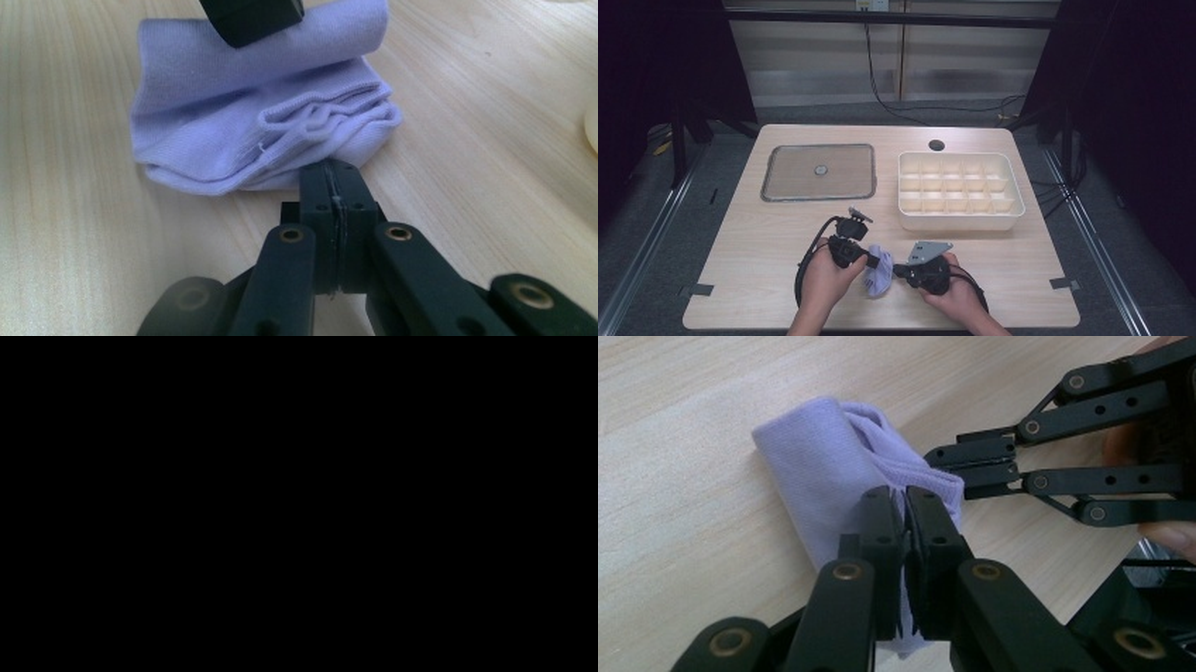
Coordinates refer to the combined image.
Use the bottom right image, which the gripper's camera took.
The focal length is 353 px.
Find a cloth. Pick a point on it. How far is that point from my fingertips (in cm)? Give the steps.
Where the fingertips would meet: pixel (893, 516), depth ≈ 11.4 cm
Cloth: pixel (820, 452), depth ≈ 9.7 cm
Forward = object depth − fingertip depth = 9.7 − 11.4 = -1.7 cm
Right of the fingertips ≈ -2.1 cm
Down from the fingertips ≈ -1.9 cm
Total distance = √(forward² + right² + down²) = √((-1.7)² + (-2.1)² + (-1.9)²) = 3.3 cm
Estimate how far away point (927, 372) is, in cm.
17.5
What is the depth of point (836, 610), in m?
0.060
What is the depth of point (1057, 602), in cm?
19.3
